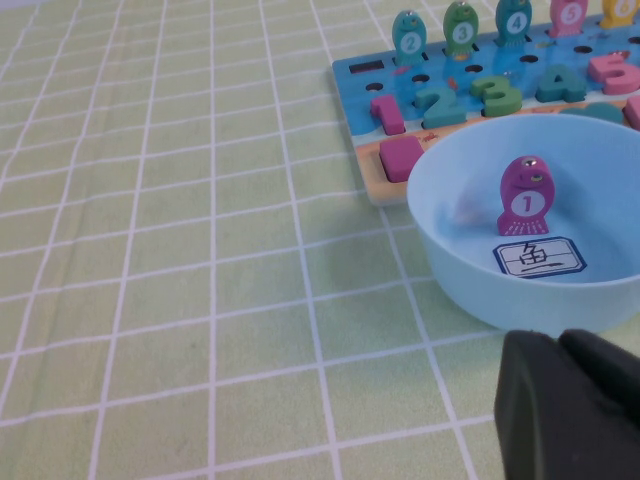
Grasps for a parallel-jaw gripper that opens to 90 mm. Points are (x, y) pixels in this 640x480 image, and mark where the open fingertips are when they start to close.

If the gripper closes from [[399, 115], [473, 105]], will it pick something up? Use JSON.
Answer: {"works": false, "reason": "blocked"}

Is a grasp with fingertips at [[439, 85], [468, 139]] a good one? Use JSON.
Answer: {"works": true}

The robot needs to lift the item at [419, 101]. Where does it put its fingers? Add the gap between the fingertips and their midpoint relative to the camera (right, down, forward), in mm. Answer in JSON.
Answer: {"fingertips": [[422, 87], [444, 145]], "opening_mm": 73, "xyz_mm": [72, -85, 394]}

